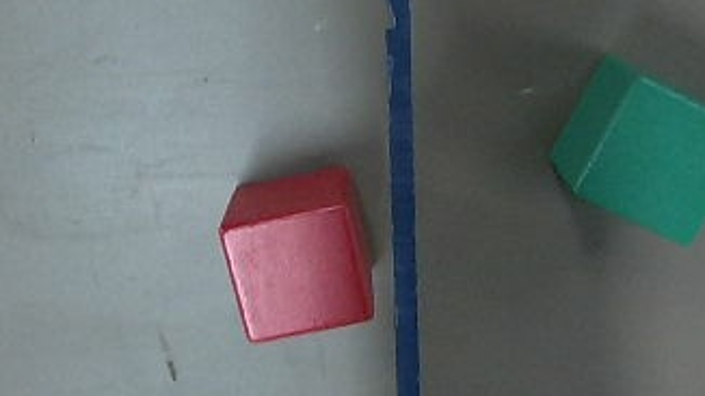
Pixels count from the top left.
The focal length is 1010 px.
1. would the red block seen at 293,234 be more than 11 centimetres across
No.
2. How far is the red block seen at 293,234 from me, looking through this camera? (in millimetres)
370 millimetres.
